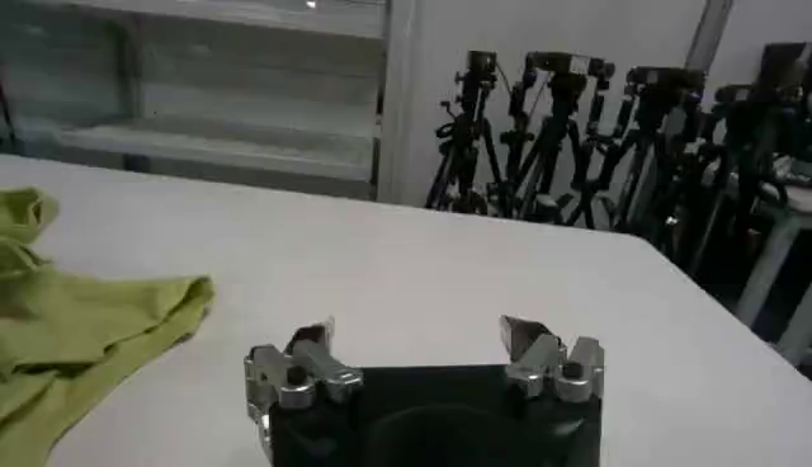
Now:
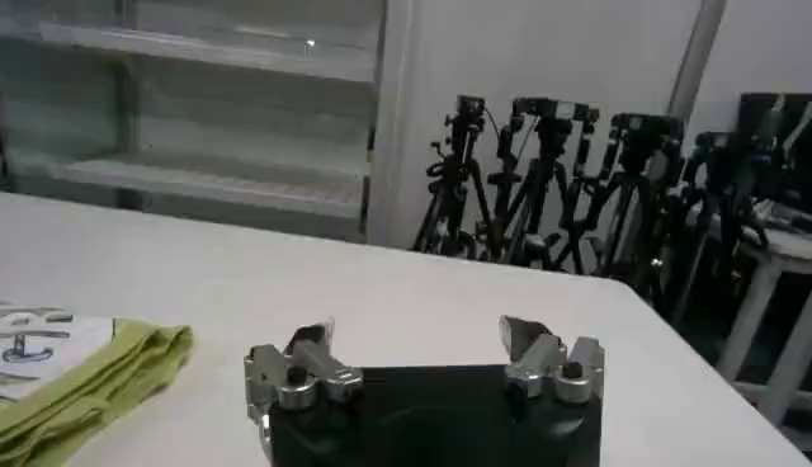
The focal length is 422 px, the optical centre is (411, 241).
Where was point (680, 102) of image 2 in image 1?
[700, 53]
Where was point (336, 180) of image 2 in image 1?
[346, 143]
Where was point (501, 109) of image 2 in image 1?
[514, 64]
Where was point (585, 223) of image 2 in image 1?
[598, 183]
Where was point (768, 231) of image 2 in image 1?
[787, 188]
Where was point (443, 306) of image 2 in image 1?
[459, 261]
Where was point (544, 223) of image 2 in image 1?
[556, 183]
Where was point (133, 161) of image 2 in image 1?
[138, 127]
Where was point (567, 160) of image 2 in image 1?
[581, 118]
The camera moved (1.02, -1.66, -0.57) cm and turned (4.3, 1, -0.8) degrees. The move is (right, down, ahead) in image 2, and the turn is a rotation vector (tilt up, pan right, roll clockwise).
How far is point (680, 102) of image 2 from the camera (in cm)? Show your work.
Match in image 1: (700, 53)
Lens distortion: small
Corrected for the turn = (700, 53) rotated by (-4.3, -1, 0.8) degrees = (683, 95)
Shift in y = 95 - 102 = -7 px, too small to triangulate
Estimated depth: about 158.4 cm
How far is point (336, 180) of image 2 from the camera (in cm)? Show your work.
Match in image 1: (346, 143)
Lens distortion: small
Corrected for the turn = (346, 143) rotated by (-4.3, -1, 0.8) degrees = (341, 175)
Shift in x = 341 - 336 = 5 px, too small to triangulate
Estimated depth: about 140.5 cm
